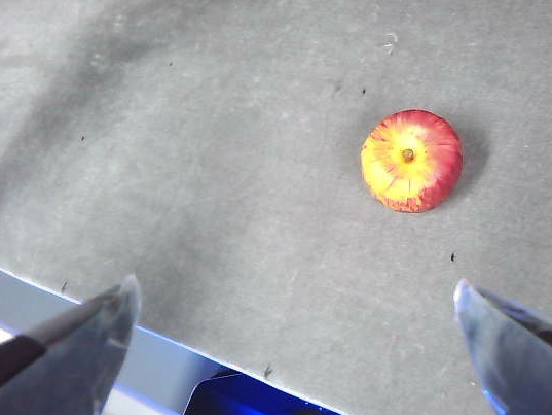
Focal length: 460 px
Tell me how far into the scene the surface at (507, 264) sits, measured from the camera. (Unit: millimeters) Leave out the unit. 322
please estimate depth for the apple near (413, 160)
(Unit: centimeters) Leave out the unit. 30.8
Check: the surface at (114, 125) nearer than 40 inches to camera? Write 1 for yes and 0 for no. 1
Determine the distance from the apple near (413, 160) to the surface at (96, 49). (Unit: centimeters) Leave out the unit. 41.0
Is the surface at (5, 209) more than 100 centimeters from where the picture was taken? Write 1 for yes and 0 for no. 0
